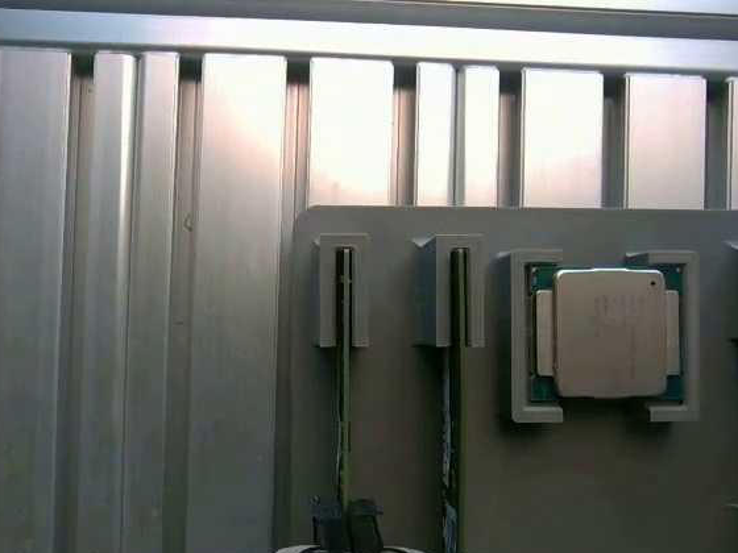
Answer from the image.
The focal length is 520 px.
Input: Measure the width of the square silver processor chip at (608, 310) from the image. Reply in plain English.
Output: Just about 1.5 inches.
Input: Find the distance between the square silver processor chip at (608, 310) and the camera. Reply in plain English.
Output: Estimated at 6.7 inches.
